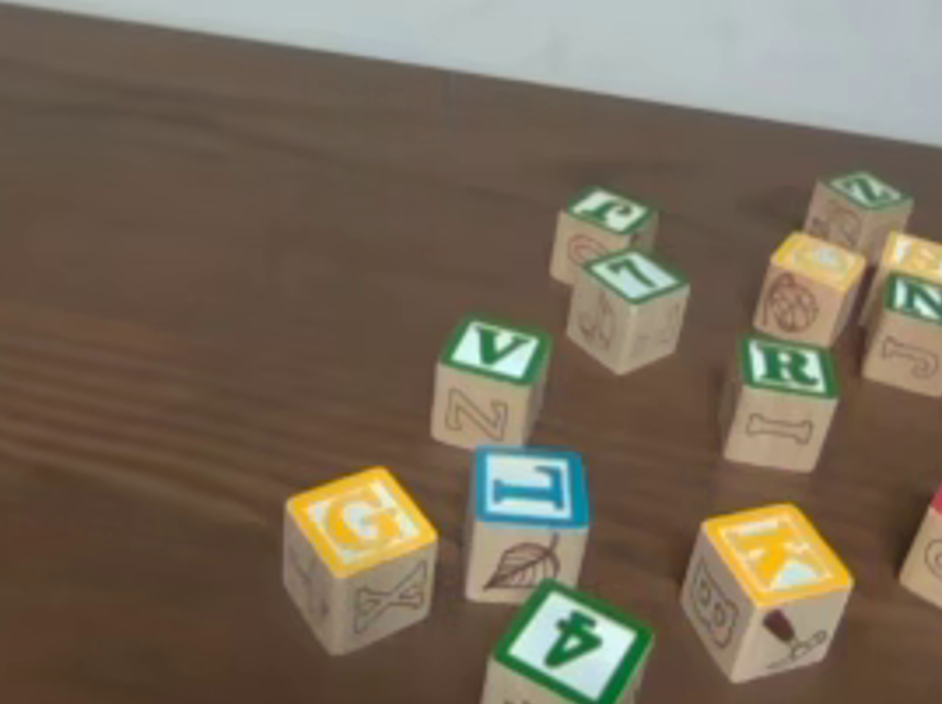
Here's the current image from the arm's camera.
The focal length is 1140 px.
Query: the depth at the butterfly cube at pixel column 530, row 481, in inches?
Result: Approximately 12.1 in.
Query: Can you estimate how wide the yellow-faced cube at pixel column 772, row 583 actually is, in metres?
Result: Approximately 0.044 m.
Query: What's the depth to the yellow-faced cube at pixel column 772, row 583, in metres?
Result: Approximately 0.286 m.
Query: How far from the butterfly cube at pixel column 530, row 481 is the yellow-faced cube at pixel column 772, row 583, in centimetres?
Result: Approximately 6.7 cm.
